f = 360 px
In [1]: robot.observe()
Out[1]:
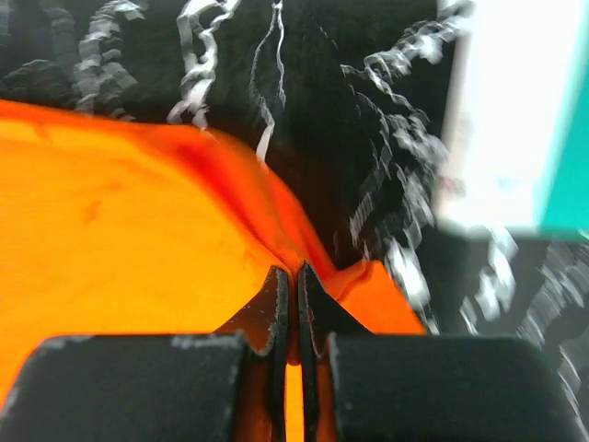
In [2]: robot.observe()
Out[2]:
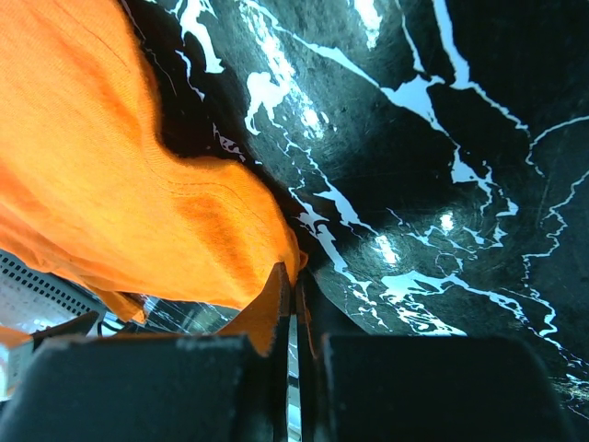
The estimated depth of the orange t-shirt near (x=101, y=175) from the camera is 16 centimeters.
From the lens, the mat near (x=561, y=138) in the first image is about 18 centimeters away.
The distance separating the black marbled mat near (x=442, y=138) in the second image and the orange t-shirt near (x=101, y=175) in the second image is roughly 15 centimeters.
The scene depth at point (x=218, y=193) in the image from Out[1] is 19 centimeters.
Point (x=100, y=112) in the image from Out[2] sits 12 centimeters from the camera.
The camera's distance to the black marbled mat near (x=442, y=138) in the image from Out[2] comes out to 7 centimeters.
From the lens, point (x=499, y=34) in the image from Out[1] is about 17 centimeters away.
